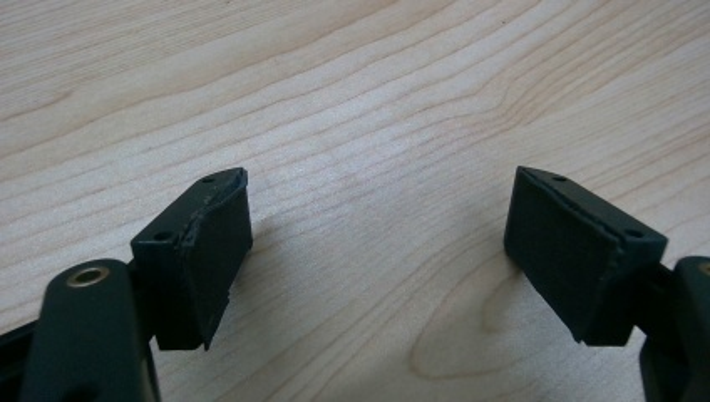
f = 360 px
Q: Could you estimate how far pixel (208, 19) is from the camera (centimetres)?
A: 14.1
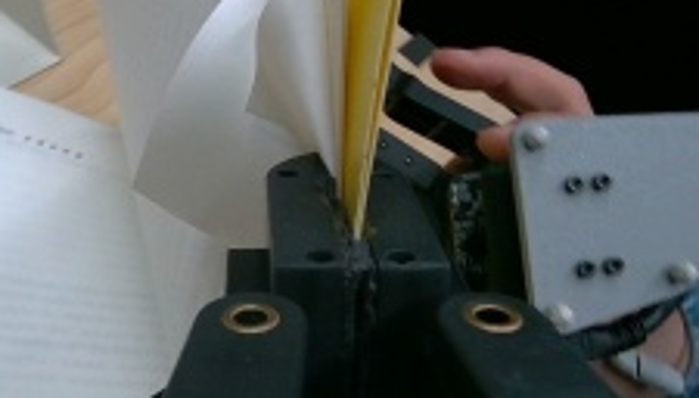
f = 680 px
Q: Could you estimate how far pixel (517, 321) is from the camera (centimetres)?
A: 7.9
